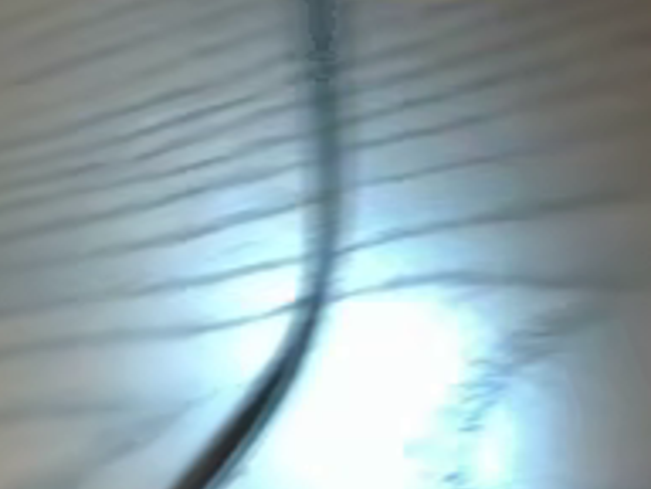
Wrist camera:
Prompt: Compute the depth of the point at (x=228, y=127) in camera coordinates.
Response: 0.197 metres.

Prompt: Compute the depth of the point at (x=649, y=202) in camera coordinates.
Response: 0.198 metres.

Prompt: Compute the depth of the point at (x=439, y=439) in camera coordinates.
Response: 0.221 metres.

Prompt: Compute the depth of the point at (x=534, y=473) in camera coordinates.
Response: 0.223 metres.

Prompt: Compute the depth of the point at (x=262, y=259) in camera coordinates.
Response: 0.207 metres.

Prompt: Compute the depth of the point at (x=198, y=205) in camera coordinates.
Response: 0.203 metres.

